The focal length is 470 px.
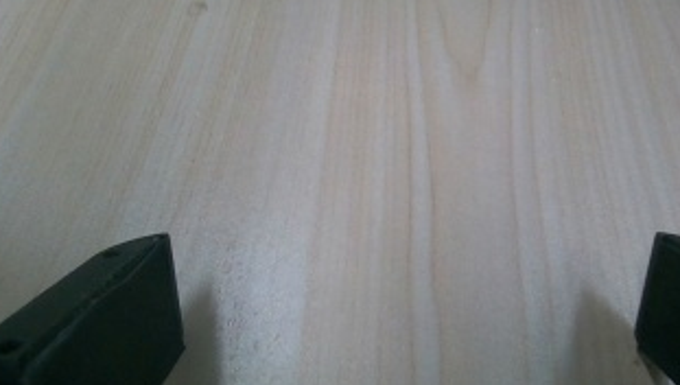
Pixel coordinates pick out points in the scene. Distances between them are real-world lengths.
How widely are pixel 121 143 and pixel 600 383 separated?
0.121 meters

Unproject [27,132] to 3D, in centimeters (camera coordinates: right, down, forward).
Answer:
(-7.9, -1.5, 12.4)

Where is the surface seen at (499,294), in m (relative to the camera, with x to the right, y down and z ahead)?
(0.034, 0.022, 0.098)

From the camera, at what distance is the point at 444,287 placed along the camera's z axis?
0.327ft

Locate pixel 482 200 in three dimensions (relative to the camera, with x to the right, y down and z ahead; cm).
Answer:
(3.3, 0.2, 11.0)

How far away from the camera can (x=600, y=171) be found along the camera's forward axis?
4.46 inches

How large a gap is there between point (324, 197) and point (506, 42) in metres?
0.072

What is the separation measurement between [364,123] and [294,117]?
18 mm

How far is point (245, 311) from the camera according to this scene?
98 millimetres

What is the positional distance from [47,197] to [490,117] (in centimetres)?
11.0

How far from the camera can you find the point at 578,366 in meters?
0.090

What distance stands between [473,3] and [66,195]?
0.405 feet

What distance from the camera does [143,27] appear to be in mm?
142

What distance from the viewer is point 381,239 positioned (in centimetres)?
10.6

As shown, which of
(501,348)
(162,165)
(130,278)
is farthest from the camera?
(162,165)

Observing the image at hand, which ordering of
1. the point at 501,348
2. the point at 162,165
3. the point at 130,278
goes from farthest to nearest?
the point at 162,165 → the point at 501,348 → the point at 130,278

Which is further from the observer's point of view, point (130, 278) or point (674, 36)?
point (674, 36)

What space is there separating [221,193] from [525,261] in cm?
7.1

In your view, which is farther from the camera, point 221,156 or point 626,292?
point 221,156

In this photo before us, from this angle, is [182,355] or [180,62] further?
[180,62]

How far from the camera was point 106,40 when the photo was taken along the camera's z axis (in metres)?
0.140

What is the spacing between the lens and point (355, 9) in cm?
14.4

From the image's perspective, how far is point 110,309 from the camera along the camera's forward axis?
6.5 centimetres
